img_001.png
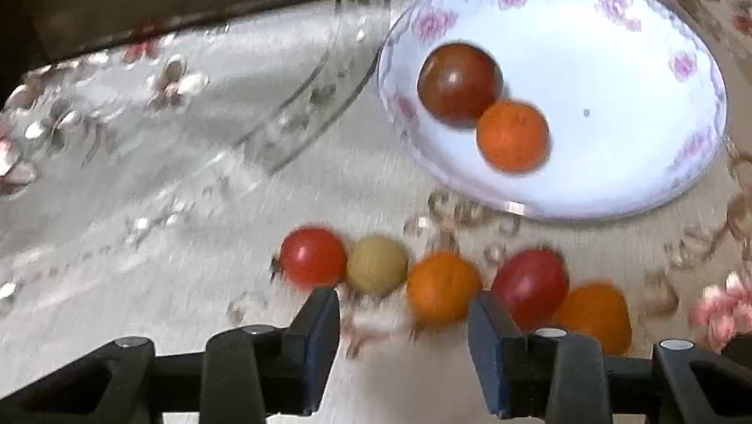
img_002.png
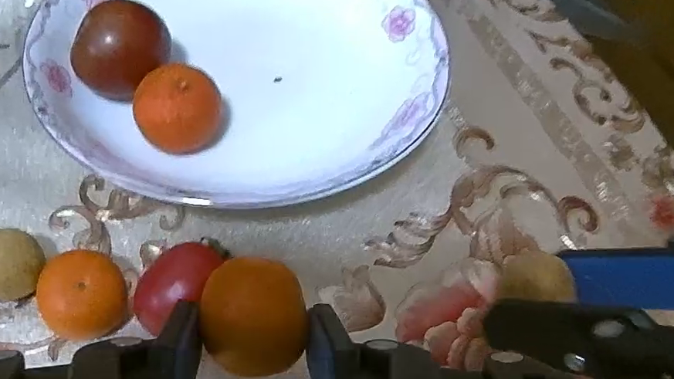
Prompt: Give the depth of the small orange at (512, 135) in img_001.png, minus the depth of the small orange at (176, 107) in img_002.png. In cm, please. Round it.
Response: 5 centimeters

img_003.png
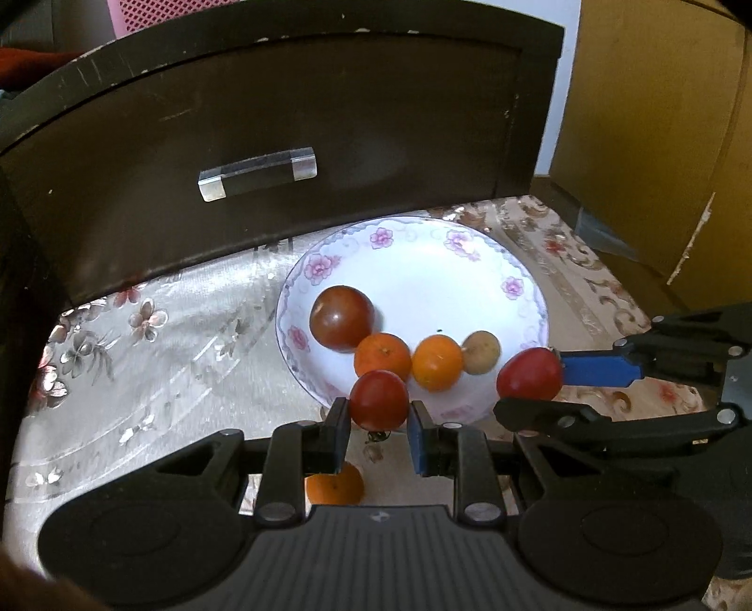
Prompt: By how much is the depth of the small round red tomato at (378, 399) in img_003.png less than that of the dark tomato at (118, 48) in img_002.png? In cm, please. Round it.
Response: 8 centimeters

